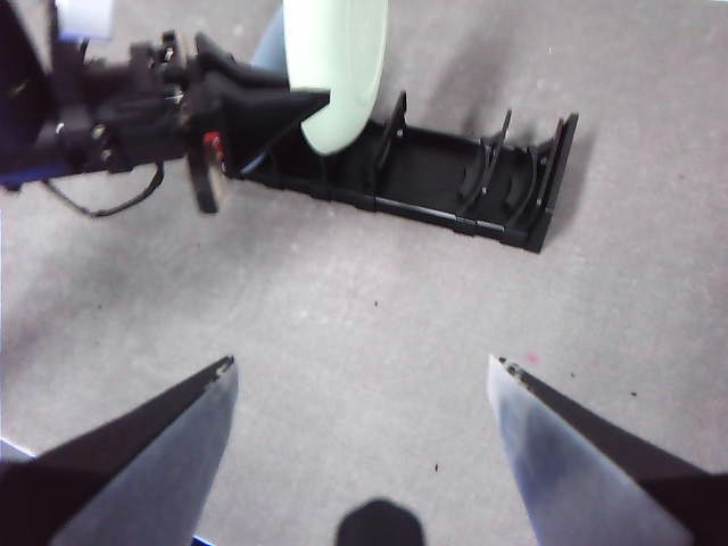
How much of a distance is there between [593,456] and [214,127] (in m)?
0.33

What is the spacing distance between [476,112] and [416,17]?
18.5 centimetres

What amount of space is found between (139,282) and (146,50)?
28.2 centimetres

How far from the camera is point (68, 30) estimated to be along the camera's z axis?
0.32m

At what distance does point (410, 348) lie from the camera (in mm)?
497

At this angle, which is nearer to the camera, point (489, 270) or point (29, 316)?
point (489, 270)

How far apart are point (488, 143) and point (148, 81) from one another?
1.132ft

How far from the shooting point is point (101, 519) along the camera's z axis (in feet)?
0.24

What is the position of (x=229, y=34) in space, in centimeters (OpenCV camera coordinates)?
(-20.3, -33.4, 72.6)

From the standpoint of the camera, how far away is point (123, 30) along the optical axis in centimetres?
75.8

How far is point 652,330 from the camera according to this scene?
1.567 feet

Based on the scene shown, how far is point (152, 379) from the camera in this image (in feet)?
1.69

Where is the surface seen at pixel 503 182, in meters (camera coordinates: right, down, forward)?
(0.141, -0.096, 0.554)

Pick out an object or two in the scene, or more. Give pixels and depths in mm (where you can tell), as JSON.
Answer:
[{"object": "rack", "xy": [455, 182], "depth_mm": 564}, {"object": "cable", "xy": [101, 213]}]

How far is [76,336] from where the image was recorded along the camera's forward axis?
545 millimetres

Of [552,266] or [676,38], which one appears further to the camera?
[676,38]

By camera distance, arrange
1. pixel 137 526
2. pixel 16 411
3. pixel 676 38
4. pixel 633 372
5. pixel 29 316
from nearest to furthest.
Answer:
pixel 137 526 < pixel 633 372 < pixel 16 411 < pixel 29 316 < pixel 676 38

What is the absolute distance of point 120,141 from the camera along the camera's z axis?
344mm
